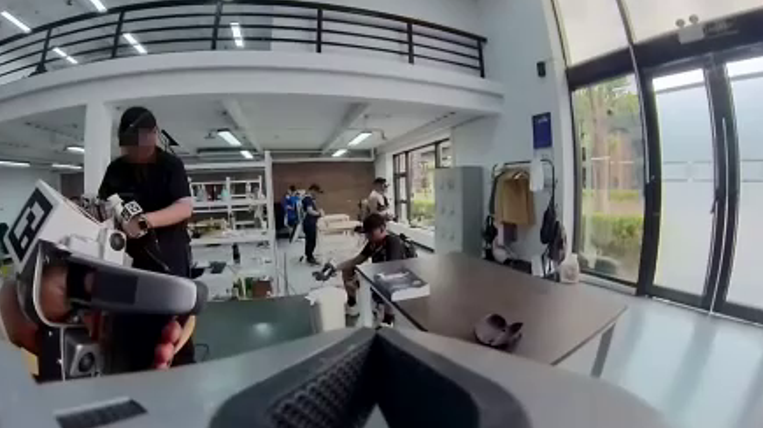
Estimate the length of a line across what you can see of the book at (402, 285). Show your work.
True size ≈ 23.0 cm
Opposite edges: (377, 289), (425, 282)
Size in the image = sqrt((425 - 377)^2 + (289 - 282)^2) = 49 px
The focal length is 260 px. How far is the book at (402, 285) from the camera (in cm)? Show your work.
Distance from the camera = focal length * true size / size in the image = 260 * 23.0 / 49 = 122.0 cm
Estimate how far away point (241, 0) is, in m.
2.676
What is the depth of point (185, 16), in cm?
249.1
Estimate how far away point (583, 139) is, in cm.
283.8
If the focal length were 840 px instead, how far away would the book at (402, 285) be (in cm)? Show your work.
Distance from the camera = focal length * true size / size in the image = 840 * 23.0 / 49 = 394.3 cm
